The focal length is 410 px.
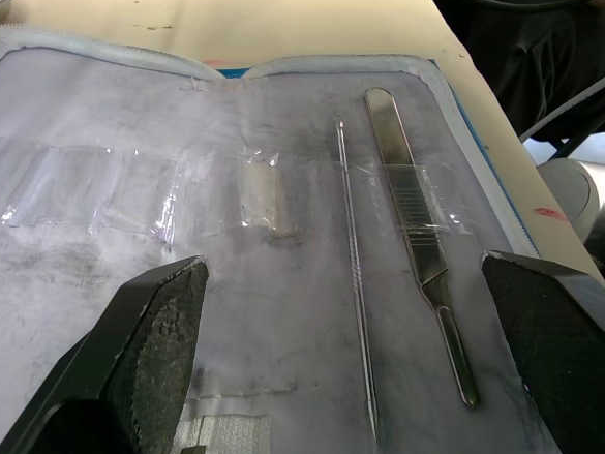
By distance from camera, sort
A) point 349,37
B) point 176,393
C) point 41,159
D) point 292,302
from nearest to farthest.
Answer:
1. point 176,393
2. point 292,302
3. point 41,159
4. point 349,37

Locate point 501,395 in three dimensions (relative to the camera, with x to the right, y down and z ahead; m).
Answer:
(0.044, 0.037, 0.089)

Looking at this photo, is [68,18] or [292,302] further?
[68,18]

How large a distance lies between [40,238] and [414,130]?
125 millimetres

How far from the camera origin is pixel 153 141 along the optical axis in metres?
0.139

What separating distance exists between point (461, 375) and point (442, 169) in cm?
6.8

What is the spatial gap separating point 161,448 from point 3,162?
111 mm

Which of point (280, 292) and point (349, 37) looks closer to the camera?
point (280, 292)

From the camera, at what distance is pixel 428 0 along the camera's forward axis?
0.821 feet

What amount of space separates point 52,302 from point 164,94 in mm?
91

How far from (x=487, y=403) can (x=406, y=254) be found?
1.65 inches

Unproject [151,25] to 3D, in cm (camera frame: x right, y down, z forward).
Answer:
(-8.0, -10.7, 21.4)

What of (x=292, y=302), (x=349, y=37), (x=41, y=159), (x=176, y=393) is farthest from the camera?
(x=349, y=37)

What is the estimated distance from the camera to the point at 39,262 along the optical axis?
10.7cm

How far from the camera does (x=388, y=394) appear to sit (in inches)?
3.53

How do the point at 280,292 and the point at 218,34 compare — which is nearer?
the point at 280,292

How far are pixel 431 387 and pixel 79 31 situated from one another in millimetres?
225

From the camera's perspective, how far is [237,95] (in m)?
0.159

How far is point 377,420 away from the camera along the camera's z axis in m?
0.086

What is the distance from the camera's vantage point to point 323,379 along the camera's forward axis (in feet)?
0.303

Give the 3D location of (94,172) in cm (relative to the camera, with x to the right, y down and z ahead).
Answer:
(-6.6, -1.7, 12.8)

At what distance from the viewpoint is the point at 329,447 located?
0.273ft

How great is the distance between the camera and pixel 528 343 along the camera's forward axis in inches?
3.13
